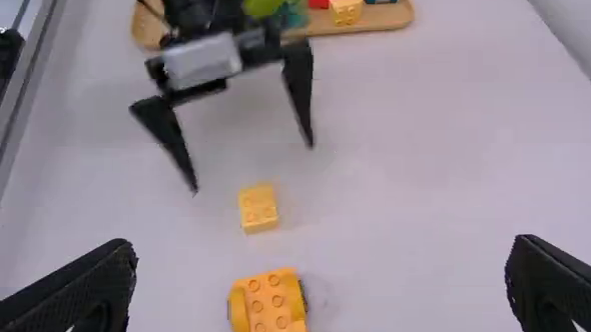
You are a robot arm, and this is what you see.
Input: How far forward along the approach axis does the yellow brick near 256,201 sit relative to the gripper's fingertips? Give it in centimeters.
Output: 21.8
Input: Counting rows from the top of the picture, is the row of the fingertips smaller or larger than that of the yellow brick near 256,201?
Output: larger
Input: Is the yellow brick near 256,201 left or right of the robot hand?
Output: left
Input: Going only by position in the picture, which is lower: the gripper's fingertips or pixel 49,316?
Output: pixel 49,316
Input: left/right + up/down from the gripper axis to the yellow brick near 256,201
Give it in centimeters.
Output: left by 6.1, down by 15.5
